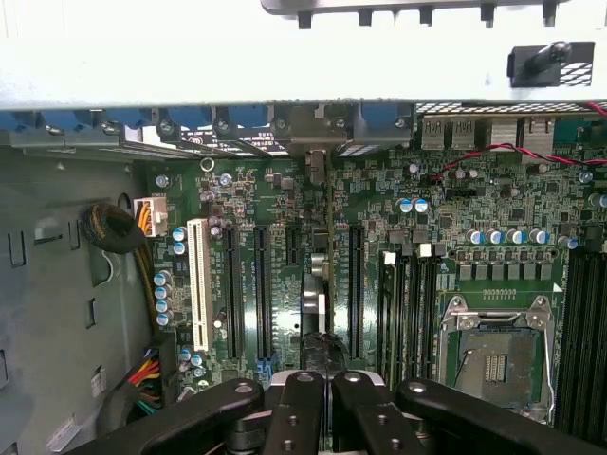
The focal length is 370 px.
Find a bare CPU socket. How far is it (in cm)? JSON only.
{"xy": [497, 356], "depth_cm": 25.1}
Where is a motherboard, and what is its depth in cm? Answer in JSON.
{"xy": [456, 218], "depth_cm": 24.1}
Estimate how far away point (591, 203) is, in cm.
23.6
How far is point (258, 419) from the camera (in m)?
0.09
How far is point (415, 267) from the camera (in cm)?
24.2
